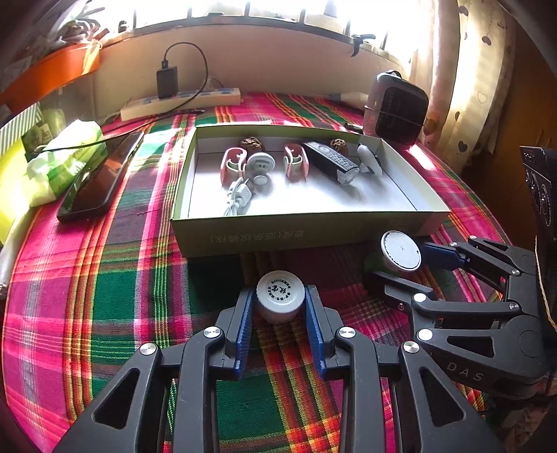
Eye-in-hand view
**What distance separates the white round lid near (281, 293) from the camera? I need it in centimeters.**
Its depth is about 11.3 centimeters.

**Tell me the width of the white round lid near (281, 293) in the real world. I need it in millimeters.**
About 25 millimeters, judging by the image.

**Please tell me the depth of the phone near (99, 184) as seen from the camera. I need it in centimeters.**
The camera is 16.4 centimeters from the phone near (99, 184).

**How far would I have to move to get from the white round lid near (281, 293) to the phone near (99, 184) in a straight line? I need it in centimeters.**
They're about 21.6 centimeters apart.

